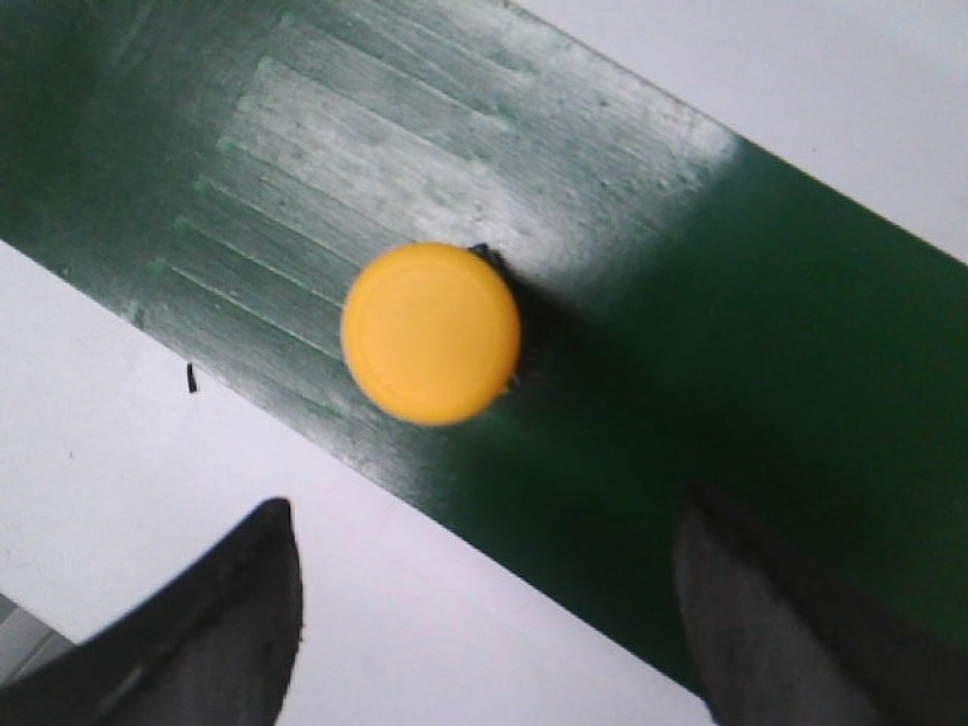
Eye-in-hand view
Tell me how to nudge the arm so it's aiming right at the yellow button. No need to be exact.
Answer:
1 cm left, 2 cm up.
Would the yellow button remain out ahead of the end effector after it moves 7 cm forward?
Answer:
No.
